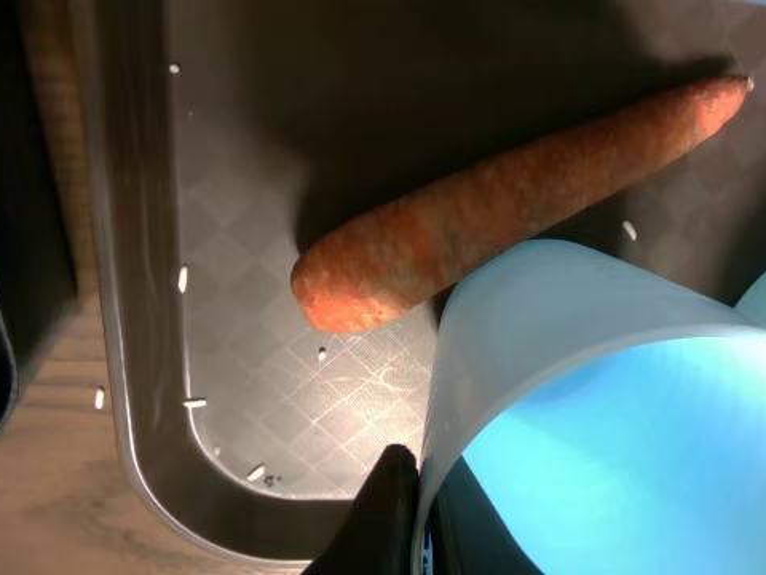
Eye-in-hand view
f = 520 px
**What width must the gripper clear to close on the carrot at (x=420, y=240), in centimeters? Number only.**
2.1

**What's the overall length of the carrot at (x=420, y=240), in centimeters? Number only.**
12.0

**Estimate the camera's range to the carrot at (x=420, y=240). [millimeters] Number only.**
124

